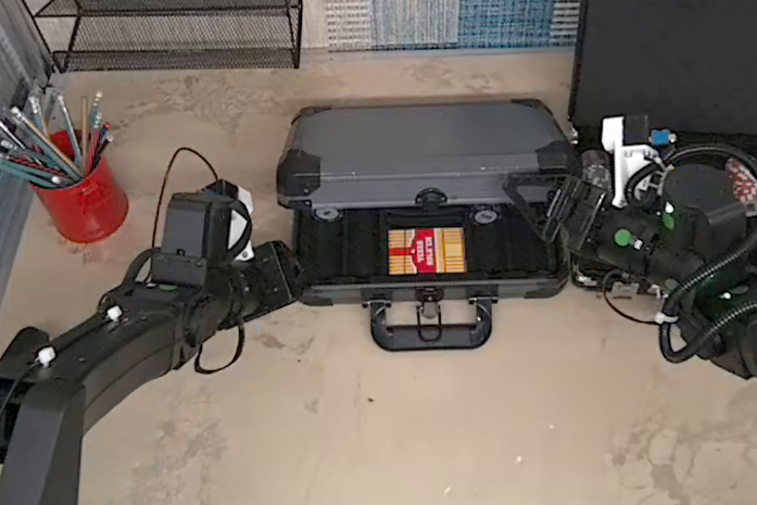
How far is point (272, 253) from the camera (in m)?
0.84
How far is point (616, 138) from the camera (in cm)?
80.7
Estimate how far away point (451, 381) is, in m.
0.92
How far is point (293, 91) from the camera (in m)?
1.17
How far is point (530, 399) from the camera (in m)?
0.90
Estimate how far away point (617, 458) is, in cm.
86.2
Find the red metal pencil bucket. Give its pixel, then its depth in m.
(92, 207), 0.979 m
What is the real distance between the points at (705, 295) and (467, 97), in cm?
56.0
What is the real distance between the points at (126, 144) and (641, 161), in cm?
71.1
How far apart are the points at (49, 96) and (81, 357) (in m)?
0.78
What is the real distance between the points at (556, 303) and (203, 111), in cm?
55.6
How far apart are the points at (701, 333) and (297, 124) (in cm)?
54.3
